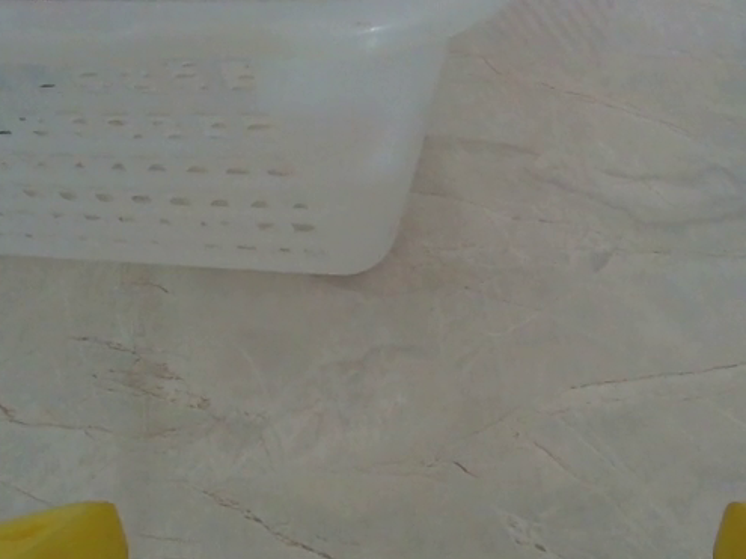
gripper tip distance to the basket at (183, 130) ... 9.2 cm
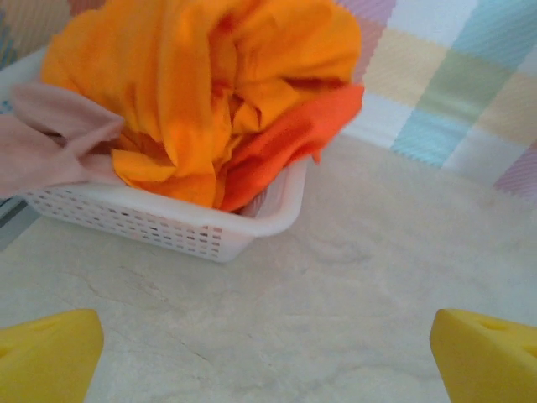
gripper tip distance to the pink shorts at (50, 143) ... 20.7 cm
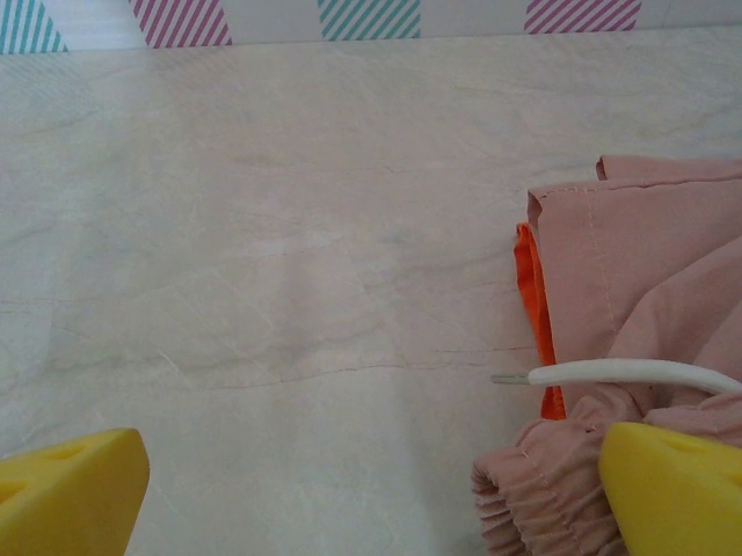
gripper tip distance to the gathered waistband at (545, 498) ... 4.1 cm
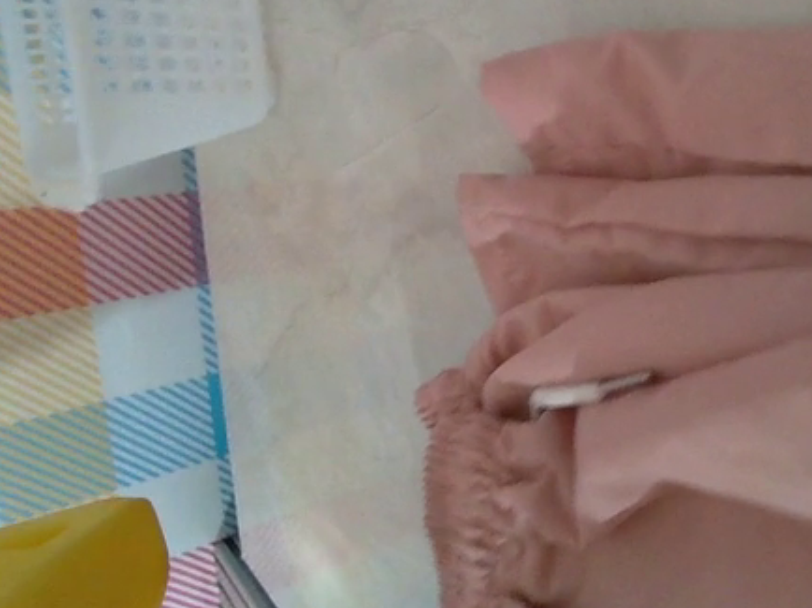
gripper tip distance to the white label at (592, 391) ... 9.7 cm
